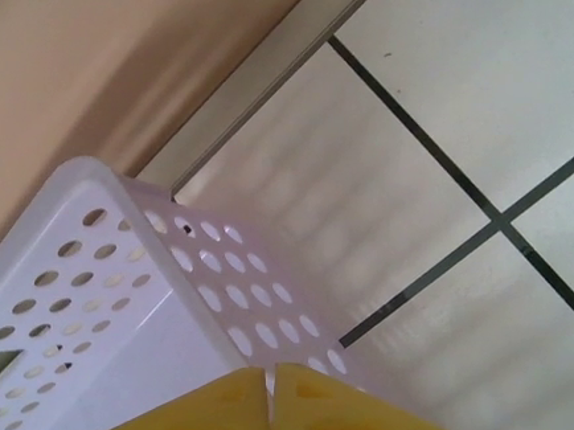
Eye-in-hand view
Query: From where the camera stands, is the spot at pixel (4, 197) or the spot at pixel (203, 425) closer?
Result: spot at pixel (203, 425)
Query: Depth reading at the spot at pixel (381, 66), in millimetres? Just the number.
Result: 201
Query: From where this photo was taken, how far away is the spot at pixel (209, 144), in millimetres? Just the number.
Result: 235
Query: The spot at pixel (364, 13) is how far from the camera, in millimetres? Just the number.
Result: 207
